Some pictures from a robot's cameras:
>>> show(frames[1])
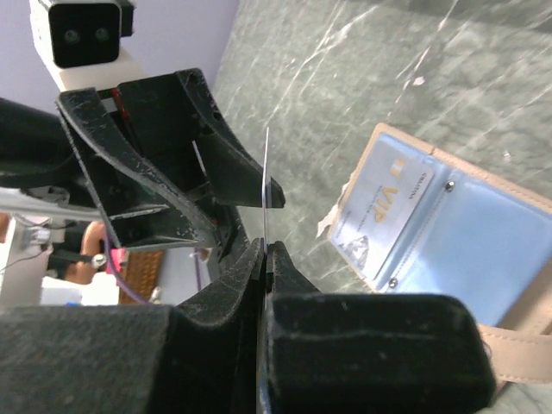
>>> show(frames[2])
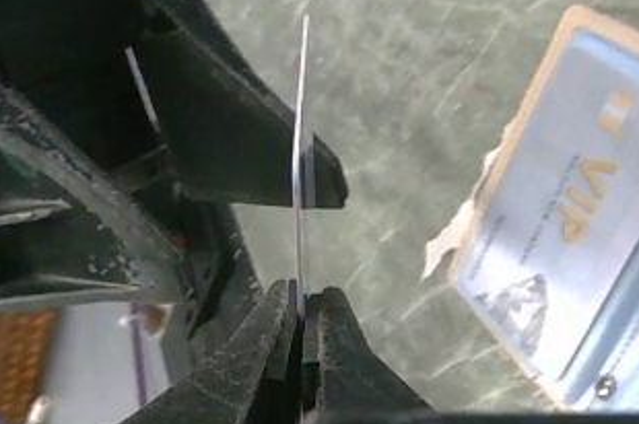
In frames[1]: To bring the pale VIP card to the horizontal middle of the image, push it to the left.
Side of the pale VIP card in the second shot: right.
